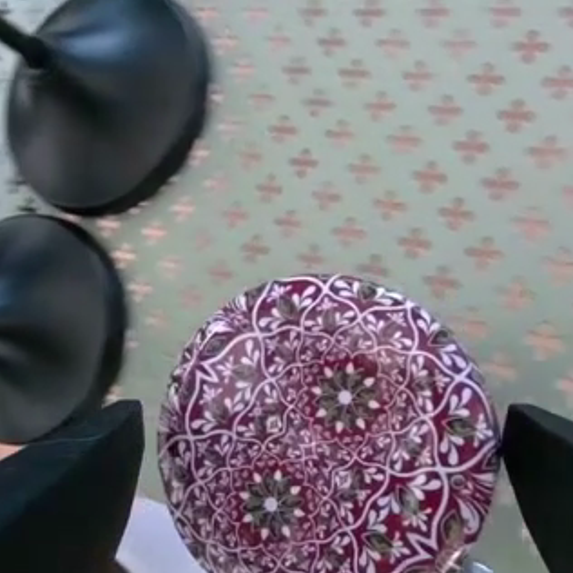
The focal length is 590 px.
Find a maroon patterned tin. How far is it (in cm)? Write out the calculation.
Position in the image: (325, 446)
Edges: (188, 345), (461, 555)
Size in the image = √((461 - 188)² + (555 - 345)²) = 344 px
Real size ≈ 6.2 cm
Distance = focal length · real size / size in the image = 590 · 6.2 / 344 = 10.6 cm
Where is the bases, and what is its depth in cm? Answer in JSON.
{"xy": [26, 329], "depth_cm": 15.2}
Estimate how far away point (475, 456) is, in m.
0.10
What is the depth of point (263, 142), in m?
0.16
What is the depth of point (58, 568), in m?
0.07
